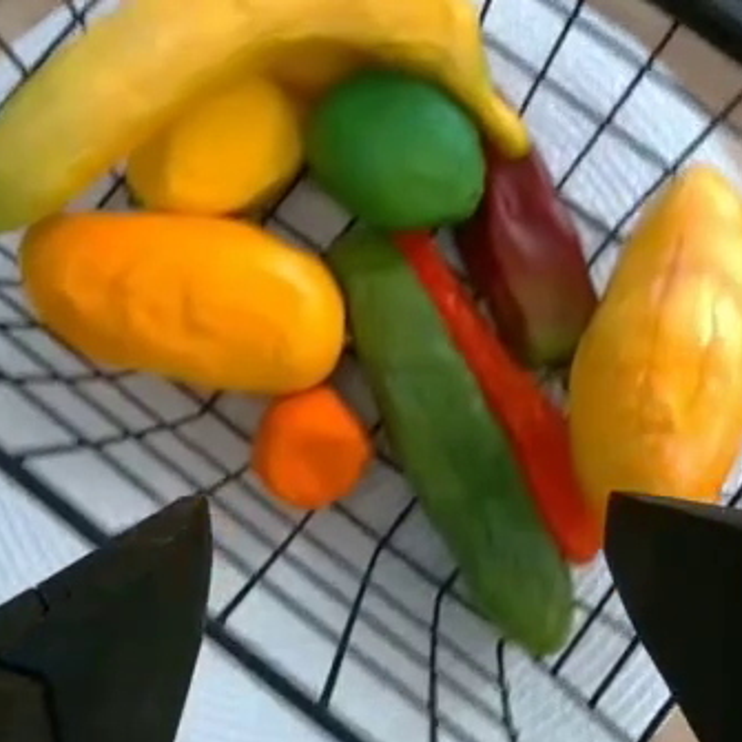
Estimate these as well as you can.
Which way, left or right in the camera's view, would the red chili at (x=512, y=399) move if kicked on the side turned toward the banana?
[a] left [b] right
b
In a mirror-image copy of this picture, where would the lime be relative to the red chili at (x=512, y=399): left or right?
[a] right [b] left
a
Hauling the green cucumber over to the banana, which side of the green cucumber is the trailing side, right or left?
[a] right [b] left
a
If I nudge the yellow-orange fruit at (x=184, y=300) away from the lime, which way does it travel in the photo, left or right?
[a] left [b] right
a
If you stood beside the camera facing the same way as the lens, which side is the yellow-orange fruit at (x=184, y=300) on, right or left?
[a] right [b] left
b
